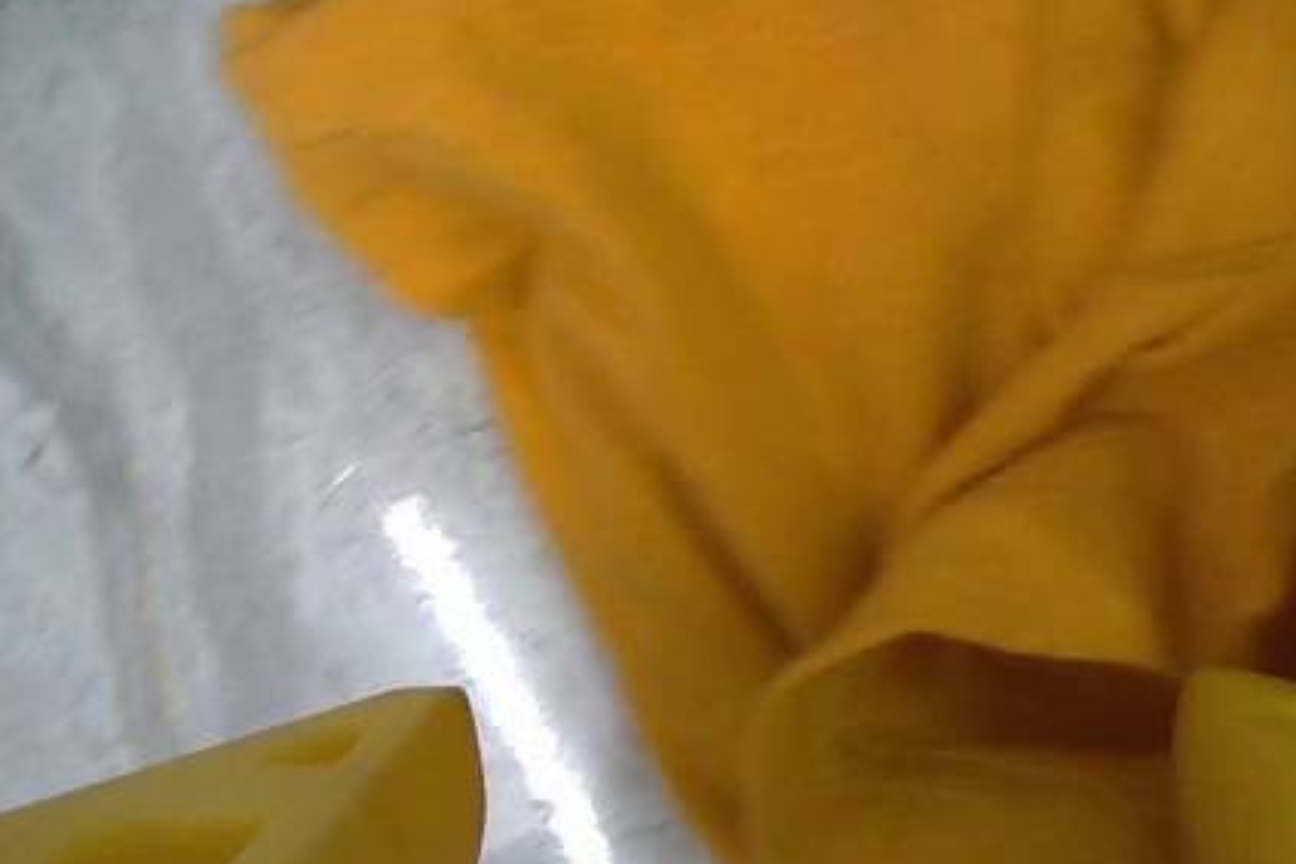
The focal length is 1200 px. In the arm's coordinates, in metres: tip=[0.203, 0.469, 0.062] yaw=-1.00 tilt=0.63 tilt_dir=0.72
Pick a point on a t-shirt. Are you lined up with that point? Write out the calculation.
T-shirt: at (841, 105)
Spot straight below the gripper: (845, 705)
Error right in the image ≈ 0.002 m
Error up in the image ≈ 0.056 m
Image right, in the arm's axes = (cos(yaw), sin(yaw)) = (cos(-1.00), sin(-1.00)) = (0.540, -0.841)
Image up, in the arm's axes = (-sin(yaw), cos(yaw)) = (0.841, 0.540)
Move = error right × image right + error up × image up = 0.002 × (0.540, -0.841) + 0.056 × (0.841, 0.540) = (0.048, 0.029) m
Target = tip + move = (0.203, 0.469) + (0.048, 0.029) = (0.251, 0.498) m
Distance to move = √(0.048² + 0.029²) = 0.056 m
Lined up (within 0.02 m)? 0.056 ≥ 0.02, so no
